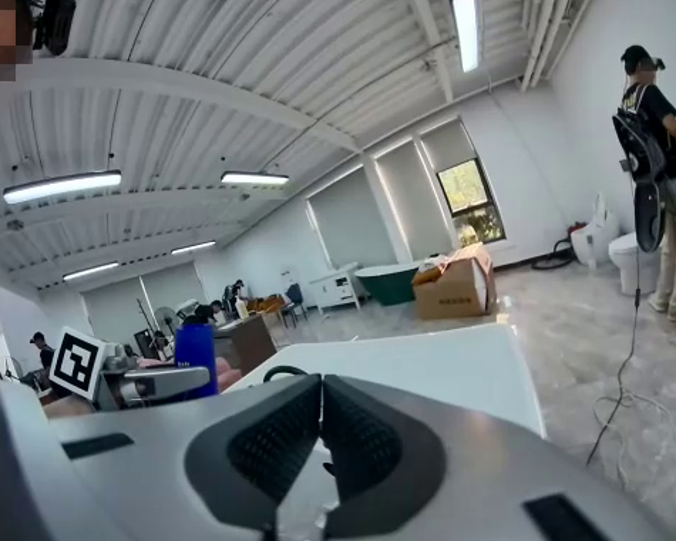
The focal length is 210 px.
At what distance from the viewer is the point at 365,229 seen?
13.564 ft

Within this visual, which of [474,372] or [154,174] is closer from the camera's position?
[474,372]

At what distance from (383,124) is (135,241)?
202.65 inches

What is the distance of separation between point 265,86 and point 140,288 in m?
4.902

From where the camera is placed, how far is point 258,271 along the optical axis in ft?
18.002

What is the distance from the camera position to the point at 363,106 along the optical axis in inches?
100.21

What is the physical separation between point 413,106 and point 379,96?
2.616 feet

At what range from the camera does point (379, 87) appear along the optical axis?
7.283 feet

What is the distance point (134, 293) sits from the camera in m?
3.662

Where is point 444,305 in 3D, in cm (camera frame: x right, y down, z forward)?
(119.1, 38.9, 225.3)

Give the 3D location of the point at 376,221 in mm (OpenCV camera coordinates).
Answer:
(734, -931, 3984)

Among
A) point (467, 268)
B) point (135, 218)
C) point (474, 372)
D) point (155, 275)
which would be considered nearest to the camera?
point (474, 372)

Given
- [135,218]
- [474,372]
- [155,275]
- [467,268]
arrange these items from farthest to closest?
1. [155,275]
2. [135,218]
3. [467,268]
4. [474,372]

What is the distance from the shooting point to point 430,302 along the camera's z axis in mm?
2364

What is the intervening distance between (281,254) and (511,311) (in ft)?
15.269

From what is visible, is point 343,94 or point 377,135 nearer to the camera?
point 343,94

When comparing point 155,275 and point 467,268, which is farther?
point 155,275

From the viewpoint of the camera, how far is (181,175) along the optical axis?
2.380m

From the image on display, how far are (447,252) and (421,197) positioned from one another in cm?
106.5

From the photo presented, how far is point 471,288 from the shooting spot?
1.972m

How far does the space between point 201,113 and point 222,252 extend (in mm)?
4009

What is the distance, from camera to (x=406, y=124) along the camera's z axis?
301.2 centimetres

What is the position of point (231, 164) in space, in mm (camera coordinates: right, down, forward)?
(-1546, -1555, 2720)
